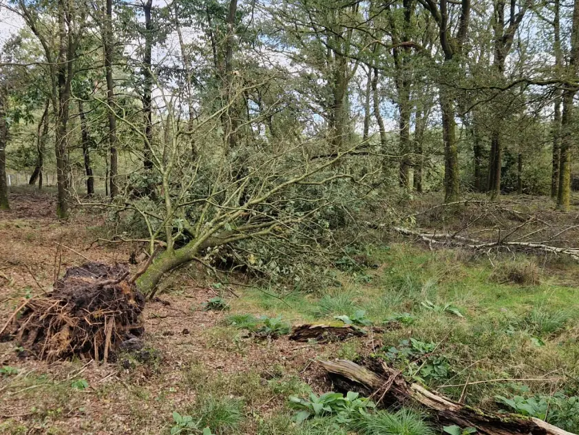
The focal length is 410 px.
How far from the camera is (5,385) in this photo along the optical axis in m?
3.26

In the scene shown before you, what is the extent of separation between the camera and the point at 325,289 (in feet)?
22.7

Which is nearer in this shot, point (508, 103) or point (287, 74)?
point (508, 103)

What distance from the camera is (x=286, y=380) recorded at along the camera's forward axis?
3673 mm

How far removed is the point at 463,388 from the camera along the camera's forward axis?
3.44 meters

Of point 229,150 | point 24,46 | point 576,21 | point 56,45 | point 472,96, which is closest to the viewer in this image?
point 229,150

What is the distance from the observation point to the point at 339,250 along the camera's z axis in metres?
8.32

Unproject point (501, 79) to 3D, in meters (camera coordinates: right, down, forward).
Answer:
(4.52, -2.96, 9.29)

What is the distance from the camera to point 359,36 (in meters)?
18.6

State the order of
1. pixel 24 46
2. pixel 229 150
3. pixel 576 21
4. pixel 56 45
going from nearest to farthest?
pixel 229 150, pixel 576 21, pixel 56 45, pixel 24 46

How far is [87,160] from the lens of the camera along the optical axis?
13.5m

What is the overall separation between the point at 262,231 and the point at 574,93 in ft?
25.6

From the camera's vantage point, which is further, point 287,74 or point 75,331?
point 287,74

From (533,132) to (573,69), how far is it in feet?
9.55

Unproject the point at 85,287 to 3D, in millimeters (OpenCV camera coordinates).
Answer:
(-2175, 737, 4227)

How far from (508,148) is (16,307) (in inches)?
567

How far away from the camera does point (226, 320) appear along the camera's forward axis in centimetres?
533

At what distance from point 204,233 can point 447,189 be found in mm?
8402

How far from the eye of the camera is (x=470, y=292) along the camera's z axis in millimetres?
6409

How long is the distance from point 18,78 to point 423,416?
51.8ft

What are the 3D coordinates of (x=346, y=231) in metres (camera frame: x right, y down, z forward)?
(1.21, 0.29, 9.08)

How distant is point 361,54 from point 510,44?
4.61 meters
